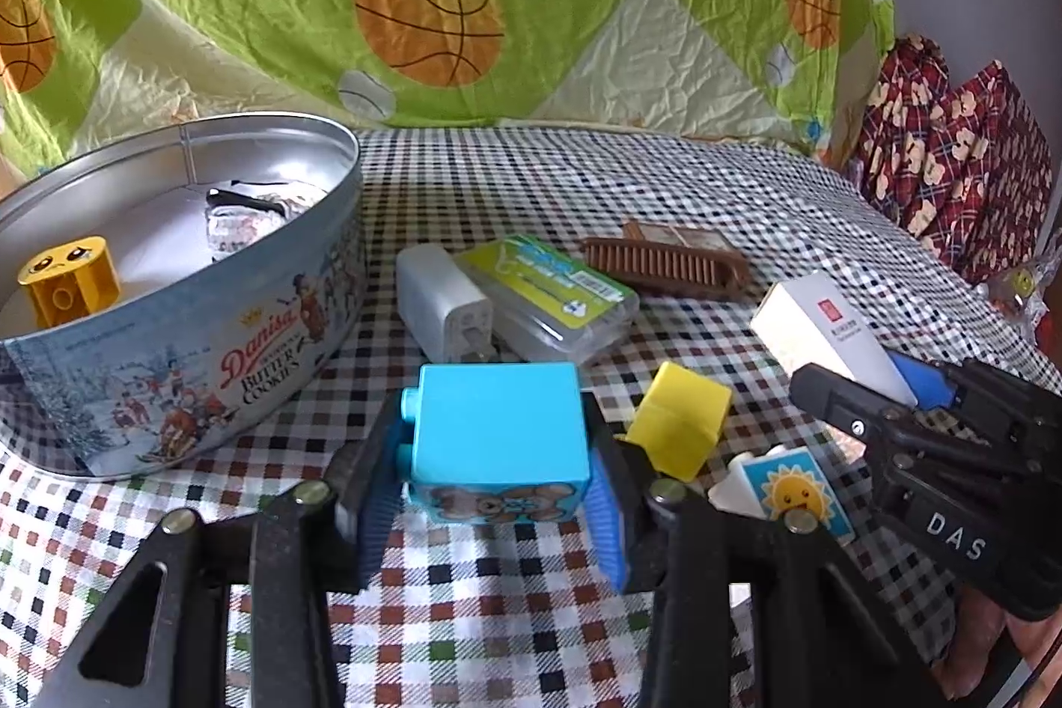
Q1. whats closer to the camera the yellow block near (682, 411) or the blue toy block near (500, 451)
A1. the blue toy block

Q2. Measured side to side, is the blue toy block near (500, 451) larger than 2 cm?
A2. yes

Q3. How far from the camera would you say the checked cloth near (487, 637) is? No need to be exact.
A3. approx. 9 cm

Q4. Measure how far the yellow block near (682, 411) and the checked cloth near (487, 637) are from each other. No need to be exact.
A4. approx. 9 cm

